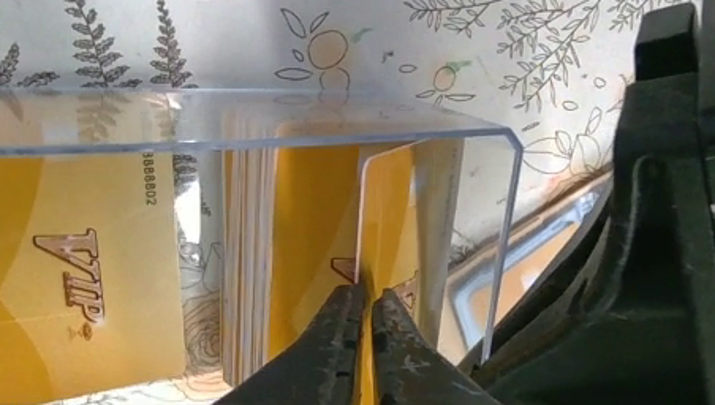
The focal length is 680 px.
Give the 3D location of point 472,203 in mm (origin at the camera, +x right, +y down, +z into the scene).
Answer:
(42, 0, 245)

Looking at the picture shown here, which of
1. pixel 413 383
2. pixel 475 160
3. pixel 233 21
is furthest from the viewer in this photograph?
pixel 475 160

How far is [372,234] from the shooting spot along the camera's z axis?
153 millimetres

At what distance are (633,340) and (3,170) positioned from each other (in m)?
0.151

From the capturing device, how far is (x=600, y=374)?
14.4 cm

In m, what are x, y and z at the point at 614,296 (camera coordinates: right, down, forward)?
(0.047, 0.017, 0.122)

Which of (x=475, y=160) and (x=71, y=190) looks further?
(x=475, y=160)

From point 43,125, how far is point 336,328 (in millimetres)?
91

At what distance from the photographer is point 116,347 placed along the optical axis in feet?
0.640

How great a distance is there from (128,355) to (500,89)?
0.484 feet

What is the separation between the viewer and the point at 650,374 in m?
0.138

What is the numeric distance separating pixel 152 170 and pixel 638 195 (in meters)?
0.125

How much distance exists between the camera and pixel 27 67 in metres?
0.171

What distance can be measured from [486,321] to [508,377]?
9.6cm

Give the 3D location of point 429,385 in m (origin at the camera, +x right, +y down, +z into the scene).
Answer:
(0.010, 0.024, 0.090)

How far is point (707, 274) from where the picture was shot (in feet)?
0.349

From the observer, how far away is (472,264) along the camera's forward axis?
0.247 metres

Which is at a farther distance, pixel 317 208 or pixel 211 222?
pixel 211 222

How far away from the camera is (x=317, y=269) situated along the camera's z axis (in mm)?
166

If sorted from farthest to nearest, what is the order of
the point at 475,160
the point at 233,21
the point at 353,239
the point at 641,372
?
the point at 475,160 > the point at 233,21 > the point at 353,239 > the point at 641,372

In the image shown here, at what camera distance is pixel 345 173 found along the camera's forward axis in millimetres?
159

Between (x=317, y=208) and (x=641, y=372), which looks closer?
(x=641, y=372)
